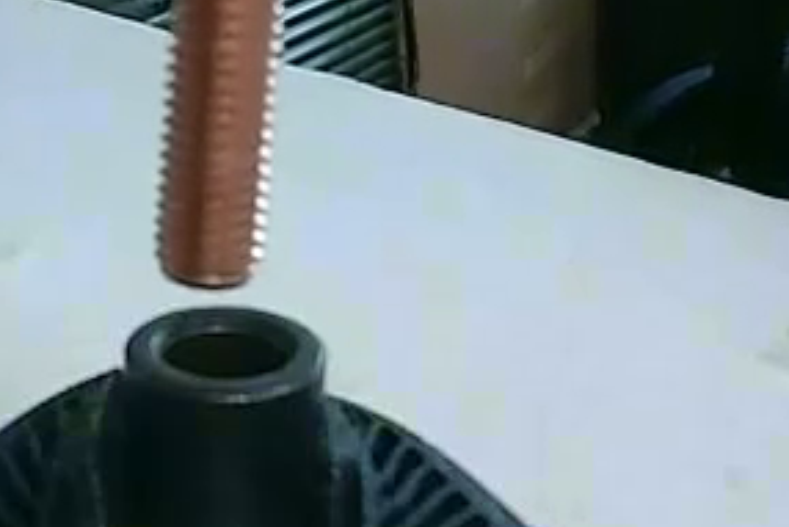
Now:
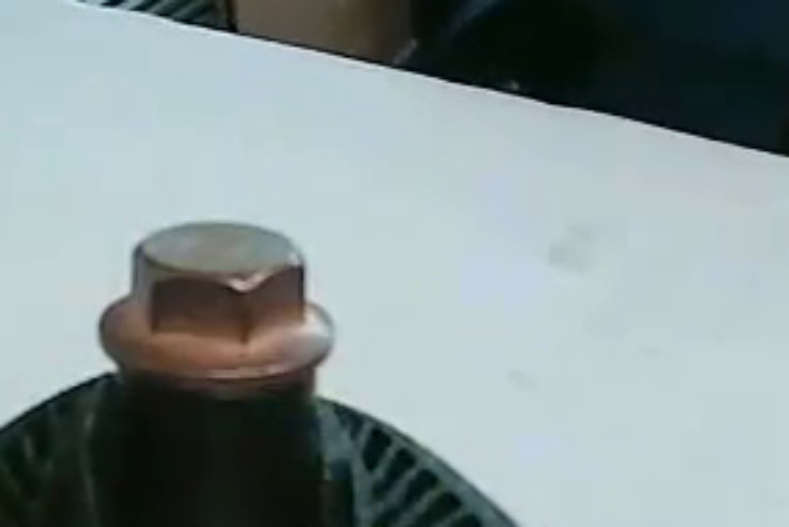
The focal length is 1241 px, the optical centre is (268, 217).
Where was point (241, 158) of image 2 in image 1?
[429, 226]
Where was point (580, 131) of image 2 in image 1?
[788, 221]
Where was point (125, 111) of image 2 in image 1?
[315, 171]
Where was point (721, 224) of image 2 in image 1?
out of view
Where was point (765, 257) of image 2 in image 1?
out of view
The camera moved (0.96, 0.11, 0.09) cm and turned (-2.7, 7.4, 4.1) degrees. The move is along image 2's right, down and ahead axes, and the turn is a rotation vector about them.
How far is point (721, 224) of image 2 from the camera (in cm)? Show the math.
Match in image 1: out of view, so can't triangulate
Depth: about 39.4 cm
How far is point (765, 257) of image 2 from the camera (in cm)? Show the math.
Match in image 1: out of view, so can't triangulate
Depth: about 37.7 cm
